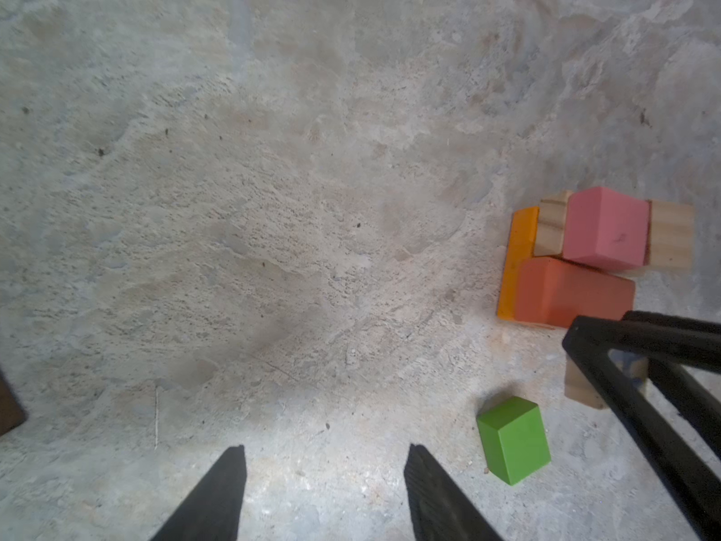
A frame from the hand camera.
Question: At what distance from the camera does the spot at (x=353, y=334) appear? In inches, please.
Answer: Approx. 5.8 in.

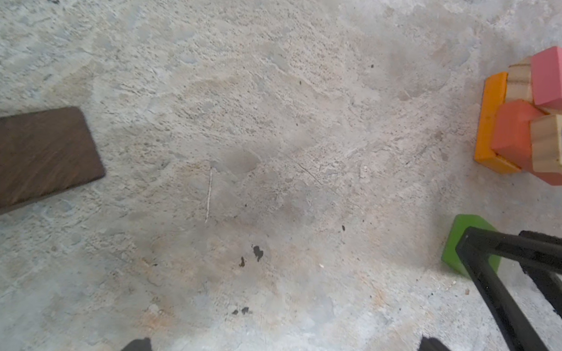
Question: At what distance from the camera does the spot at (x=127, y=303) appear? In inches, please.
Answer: Approx. 5.2 in.

